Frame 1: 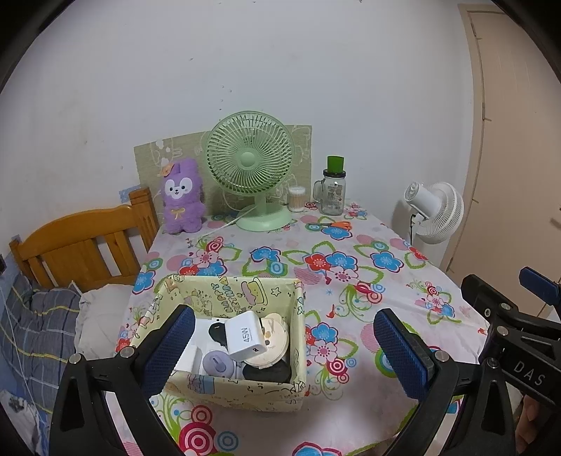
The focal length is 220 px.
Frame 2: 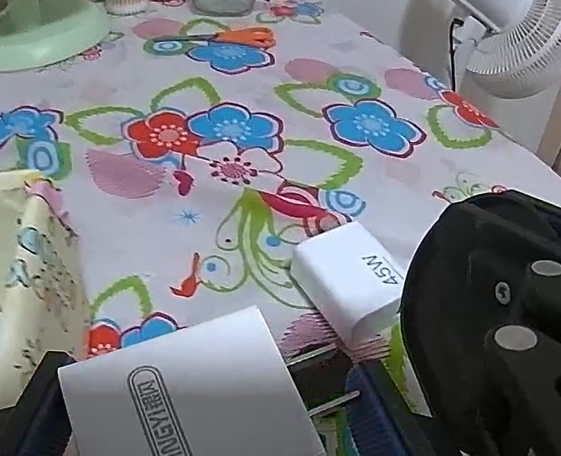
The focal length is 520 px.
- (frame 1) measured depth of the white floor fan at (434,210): 0.727m
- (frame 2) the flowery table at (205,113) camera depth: 0.405m
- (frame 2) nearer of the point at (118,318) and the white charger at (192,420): The white charger at (192,420)
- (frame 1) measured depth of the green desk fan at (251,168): 0.465m
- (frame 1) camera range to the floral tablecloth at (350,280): 0.417m
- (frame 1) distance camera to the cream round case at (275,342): 0.259m
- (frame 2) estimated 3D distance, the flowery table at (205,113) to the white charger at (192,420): 0.340m
